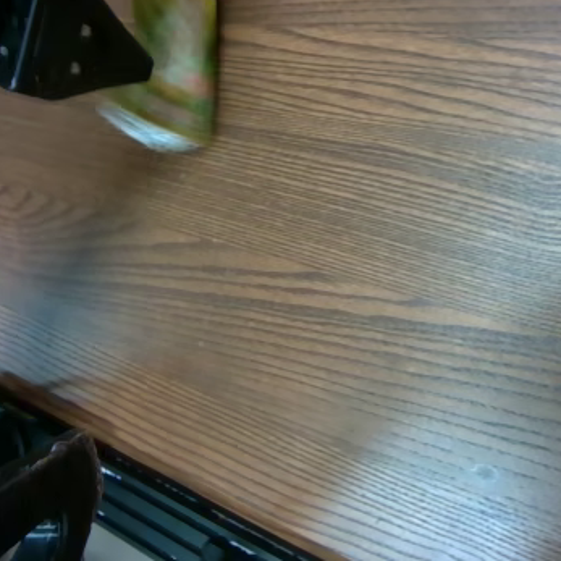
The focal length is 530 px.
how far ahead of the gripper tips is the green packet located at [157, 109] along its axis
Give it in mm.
Estimated 303 mm.

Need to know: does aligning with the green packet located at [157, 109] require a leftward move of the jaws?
yes

